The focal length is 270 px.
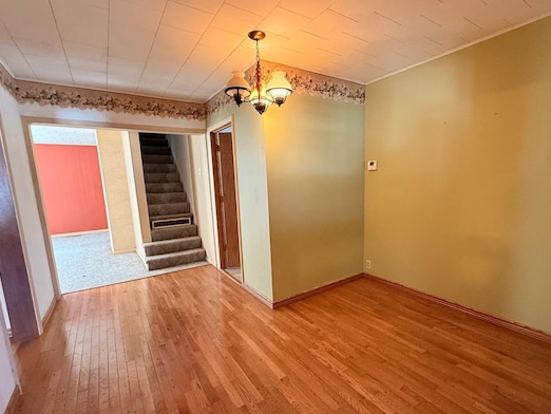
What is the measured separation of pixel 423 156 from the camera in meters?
2.78

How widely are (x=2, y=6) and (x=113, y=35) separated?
1.86 feet

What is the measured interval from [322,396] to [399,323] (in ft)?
3.82

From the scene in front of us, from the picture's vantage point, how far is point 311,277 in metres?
3.11

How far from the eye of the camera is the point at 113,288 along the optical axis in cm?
373

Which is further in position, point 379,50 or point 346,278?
point 346,278

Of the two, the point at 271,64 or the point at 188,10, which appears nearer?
the point at 188,10

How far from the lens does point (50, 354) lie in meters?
2.33

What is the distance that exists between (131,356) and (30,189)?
220 centimetres

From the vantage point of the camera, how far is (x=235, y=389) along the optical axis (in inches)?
69.9

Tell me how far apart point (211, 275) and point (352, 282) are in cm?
205

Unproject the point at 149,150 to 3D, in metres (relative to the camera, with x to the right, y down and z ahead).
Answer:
(-2.90, -1.28, 6.54)

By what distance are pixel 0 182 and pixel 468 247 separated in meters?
4.21

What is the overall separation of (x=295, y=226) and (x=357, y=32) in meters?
1.81

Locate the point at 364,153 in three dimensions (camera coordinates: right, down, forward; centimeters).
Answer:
(115, -67, 342)

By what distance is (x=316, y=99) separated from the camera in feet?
9.78

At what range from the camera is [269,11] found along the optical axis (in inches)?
72.1

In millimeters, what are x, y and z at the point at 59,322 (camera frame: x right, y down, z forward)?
(-2224, 1209, 2870)

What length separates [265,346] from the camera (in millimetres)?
2227

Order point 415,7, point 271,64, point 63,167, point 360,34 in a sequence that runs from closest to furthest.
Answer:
point 415,7
point 360,34
point 271,64
point 63,167

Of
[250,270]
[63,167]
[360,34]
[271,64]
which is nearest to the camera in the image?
[360,34]

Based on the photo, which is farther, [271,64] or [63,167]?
[63,167]

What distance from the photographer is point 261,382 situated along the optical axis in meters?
1.81
